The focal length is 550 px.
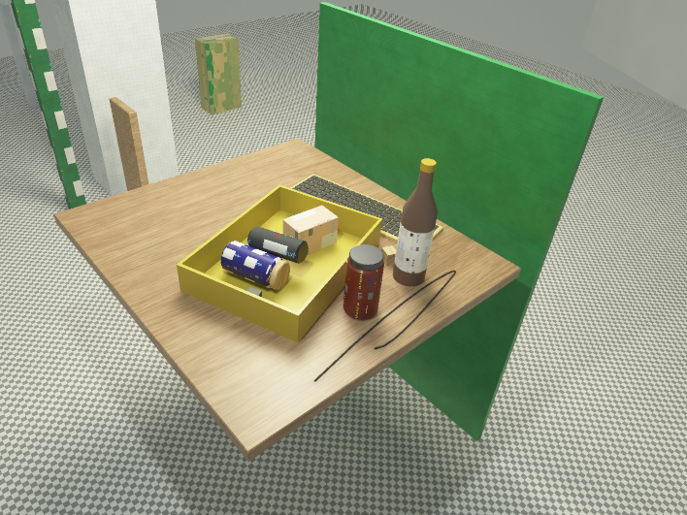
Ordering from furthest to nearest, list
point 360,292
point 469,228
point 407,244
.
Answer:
point 469,228, point 407,244, point 360,292

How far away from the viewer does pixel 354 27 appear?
157.3cm

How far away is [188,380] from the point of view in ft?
3.309

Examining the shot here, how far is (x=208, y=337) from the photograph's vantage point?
3.586ft

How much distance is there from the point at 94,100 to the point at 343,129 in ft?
4.903

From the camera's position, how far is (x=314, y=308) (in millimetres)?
1122

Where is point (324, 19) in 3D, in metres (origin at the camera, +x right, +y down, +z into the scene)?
(-0.057, -0.725, 1.655)

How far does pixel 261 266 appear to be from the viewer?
3.871 ft

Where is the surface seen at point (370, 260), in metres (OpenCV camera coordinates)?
(0.053, 0.006, 1.083)

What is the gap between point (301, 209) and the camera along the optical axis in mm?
1442

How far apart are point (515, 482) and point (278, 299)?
108.8cm

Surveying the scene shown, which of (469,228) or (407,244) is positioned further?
(469,228)

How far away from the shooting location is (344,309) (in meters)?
1.168

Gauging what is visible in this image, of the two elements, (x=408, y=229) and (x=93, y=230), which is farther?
(x=93, y=230)

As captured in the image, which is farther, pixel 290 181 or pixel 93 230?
pixel 290 181

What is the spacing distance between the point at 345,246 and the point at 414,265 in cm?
21.2

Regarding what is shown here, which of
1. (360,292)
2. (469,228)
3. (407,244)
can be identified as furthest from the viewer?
(469,228)

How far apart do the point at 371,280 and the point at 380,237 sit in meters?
0.335

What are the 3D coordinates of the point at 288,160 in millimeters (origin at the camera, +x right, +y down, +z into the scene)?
(-172, -305, 1711)

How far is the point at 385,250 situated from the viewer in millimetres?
1310

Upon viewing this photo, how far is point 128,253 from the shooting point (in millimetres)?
1290

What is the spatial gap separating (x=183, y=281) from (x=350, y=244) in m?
0.420
